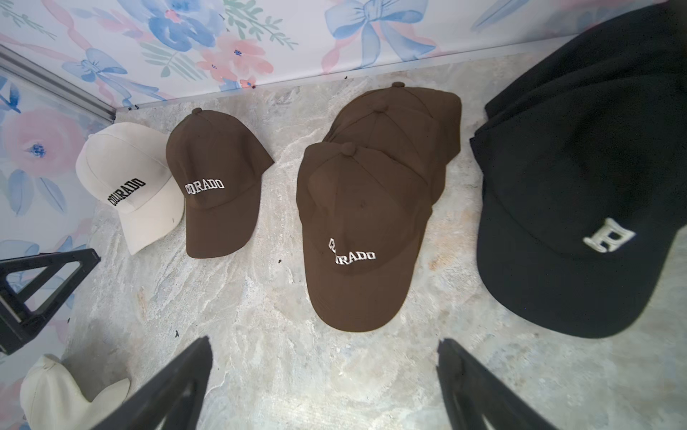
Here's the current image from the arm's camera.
is the gripper right of the fabric at x=580, y=151?
1: Yes 2: No
2

Does the brown cap at x=218, y=158 need to be pushed right or left to be horizontally centred in the photo?
1: left 2: right
2

What depth direction, closer to the camera or farther from it, takes the fabric at x=580, y=151 to the brown cap at x=218, y=158?
1: closer 2: farther
2

